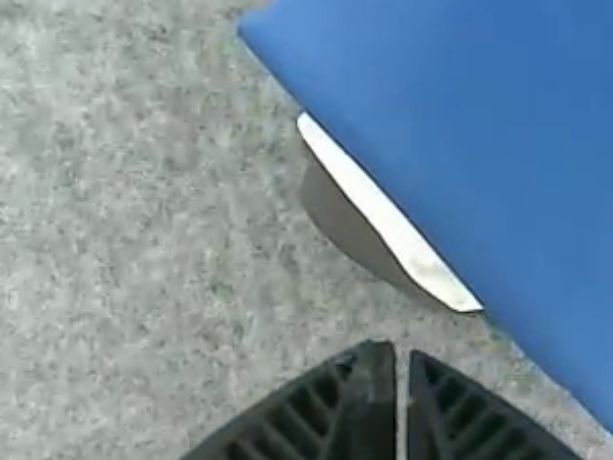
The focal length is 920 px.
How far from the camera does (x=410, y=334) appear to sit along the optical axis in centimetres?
24.7

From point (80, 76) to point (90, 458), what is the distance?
0.096m

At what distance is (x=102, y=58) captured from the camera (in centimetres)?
24.1

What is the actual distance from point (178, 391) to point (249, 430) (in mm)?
136

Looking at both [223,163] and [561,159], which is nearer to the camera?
[561,159]

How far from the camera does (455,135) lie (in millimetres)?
174

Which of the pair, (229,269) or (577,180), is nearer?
(577,180)

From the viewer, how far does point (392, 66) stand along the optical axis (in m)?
0.175

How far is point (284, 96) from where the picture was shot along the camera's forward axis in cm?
24.2

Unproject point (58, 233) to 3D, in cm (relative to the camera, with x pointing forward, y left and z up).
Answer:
(24.3, 6.1, -0.1)

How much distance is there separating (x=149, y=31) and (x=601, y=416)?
5.71 inches

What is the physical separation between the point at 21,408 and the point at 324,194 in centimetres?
9.4

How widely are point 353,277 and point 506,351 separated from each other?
47 millimetres

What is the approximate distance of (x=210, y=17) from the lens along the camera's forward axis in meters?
0.241

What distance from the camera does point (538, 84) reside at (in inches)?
6.92

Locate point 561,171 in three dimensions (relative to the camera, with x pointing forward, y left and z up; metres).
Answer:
(0.175, -0.050, 0.011)

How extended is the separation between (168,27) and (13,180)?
5.3 cm

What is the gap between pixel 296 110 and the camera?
243 mm

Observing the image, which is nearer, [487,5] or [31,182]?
[487,5]

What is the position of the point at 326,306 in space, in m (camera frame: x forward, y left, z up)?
(0.246, -0.005, -0.020)

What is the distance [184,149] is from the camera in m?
0.243
